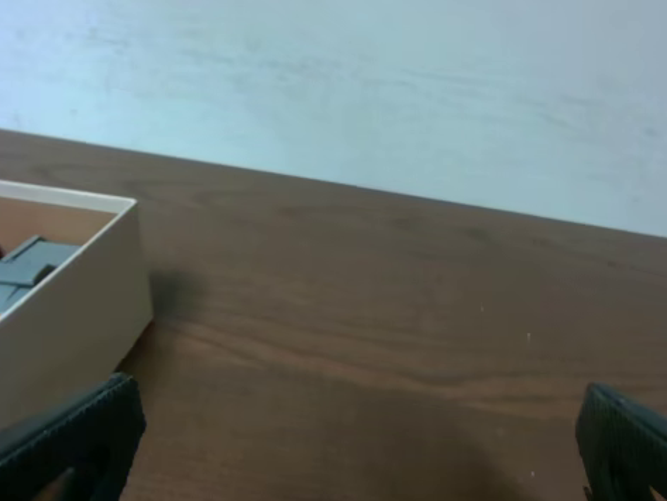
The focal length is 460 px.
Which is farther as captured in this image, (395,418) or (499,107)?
(499,107)

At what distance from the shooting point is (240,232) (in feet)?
1.587

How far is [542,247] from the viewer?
0.521 meters

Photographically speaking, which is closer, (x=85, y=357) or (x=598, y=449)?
(x=598, y=449)

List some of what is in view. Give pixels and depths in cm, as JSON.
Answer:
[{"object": "pale wall", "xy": [470, 82], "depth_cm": 51.8}]

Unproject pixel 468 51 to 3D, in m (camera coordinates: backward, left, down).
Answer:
(-0.502, -0.151, -0.222)

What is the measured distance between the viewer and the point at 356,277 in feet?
1.421

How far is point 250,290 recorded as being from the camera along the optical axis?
40.3 cm

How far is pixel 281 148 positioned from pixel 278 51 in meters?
0.119

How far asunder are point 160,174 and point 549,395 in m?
0.497

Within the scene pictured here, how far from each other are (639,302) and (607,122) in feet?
0.703

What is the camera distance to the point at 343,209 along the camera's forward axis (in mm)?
551

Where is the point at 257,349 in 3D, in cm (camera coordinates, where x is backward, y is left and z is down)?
(-34.2, 5.6, 7.3)

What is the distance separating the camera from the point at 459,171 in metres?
0.575

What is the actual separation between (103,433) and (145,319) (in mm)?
280

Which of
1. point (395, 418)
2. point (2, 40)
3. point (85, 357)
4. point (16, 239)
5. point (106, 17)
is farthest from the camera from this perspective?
point (2, 40)

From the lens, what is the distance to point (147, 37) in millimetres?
561

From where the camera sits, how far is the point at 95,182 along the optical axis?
1.793ft
